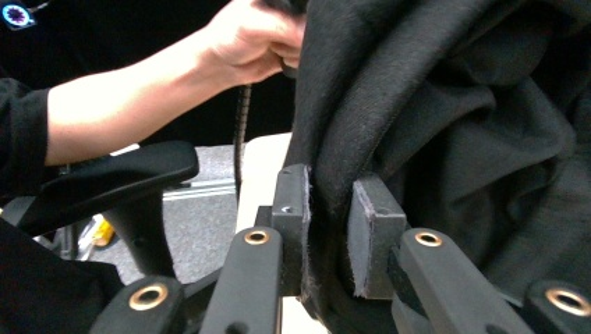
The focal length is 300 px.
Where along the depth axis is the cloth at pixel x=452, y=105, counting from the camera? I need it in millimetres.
The camera is 117 mm from the cloth at pixel x=452, y=105.
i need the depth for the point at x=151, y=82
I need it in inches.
12 in.
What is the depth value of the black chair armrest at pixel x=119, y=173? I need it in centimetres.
40 cm.
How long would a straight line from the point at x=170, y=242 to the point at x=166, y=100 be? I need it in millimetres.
Roughly 976 mm in a straight line.
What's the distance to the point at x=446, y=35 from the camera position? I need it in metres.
It's about 0.08 m away.
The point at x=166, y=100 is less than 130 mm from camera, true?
no
